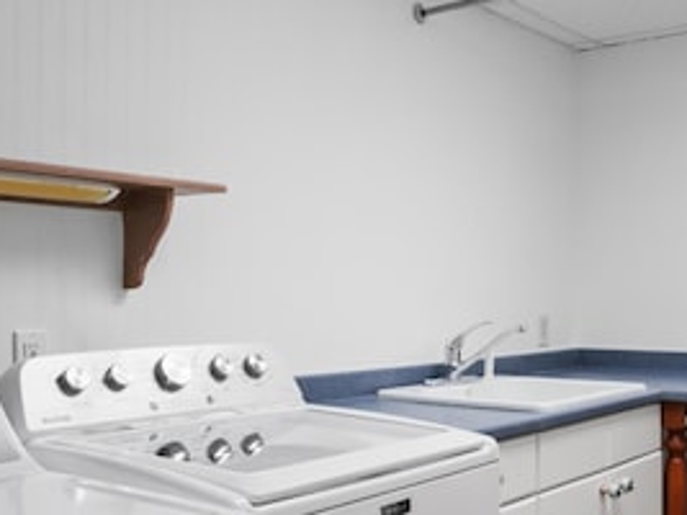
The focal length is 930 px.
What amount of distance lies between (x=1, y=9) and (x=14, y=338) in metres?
0.64

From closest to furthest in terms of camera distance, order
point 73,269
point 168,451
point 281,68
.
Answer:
point 168,451 → point 73,269 → point 281,68

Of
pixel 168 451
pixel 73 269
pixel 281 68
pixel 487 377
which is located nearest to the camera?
pixel 168 451

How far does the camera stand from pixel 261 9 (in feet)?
7.91

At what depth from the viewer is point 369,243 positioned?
8.75 feet

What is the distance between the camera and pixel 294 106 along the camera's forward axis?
2484 millimetres

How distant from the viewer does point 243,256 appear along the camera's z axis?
2.33 meters

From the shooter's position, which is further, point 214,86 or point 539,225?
point 539,225

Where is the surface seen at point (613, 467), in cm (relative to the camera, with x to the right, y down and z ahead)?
(74, 58, 244)

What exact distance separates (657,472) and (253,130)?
153 cm

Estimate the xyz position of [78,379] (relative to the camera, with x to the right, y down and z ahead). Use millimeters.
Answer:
(-475, 226, 1771)

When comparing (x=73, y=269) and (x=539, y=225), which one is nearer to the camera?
(x=73, y=269)

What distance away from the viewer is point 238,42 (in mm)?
2356

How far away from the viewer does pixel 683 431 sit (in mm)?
2634

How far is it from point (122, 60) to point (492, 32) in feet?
4.82

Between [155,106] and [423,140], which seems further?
[423,140]

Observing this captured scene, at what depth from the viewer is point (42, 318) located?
197 centimetres

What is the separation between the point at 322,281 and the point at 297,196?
0.24 meters

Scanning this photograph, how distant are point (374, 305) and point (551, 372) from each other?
0.99 m

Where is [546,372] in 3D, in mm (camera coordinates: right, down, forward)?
(749, 420, 3316)

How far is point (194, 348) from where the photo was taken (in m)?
1.99

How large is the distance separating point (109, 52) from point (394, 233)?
3.24ft

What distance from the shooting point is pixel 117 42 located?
2117 mm
